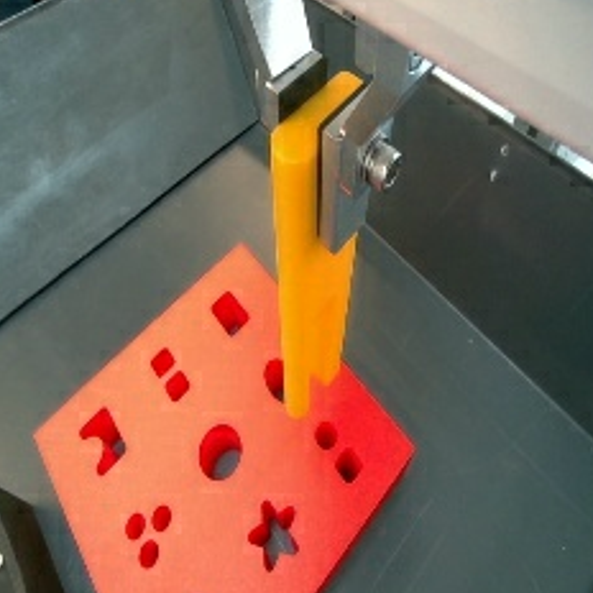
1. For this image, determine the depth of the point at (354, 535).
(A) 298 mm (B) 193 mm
A
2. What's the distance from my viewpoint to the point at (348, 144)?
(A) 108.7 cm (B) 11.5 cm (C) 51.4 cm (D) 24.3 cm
B
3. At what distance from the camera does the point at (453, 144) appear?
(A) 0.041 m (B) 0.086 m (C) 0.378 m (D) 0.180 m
C
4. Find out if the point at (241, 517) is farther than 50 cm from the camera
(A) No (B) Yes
A
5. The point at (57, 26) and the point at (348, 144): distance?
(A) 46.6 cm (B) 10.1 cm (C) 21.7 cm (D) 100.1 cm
A
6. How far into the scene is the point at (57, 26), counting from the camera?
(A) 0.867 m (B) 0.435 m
B
